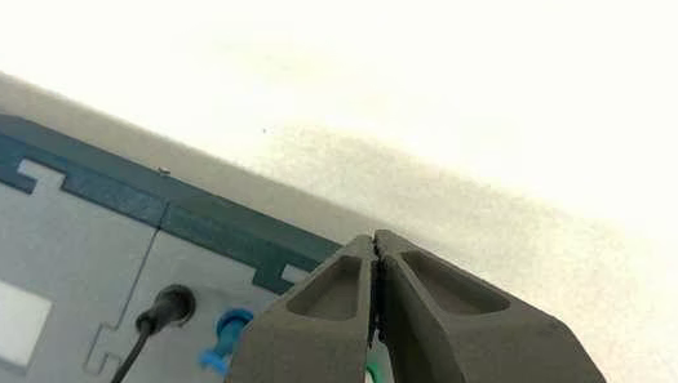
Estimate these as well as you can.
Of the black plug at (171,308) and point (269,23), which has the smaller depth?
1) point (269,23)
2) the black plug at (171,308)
2) the black plug at (171,308)
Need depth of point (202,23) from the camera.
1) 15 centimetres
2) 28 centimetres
2) 28 centimetres
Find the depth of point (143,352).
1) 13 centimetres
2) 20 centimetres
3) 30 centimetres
2) 20 centimetres
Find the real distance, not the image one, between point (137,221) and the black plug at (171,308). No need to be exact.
3 centimetres
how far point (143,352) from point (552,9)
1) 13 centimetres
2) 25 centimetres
2) 25 centimetres
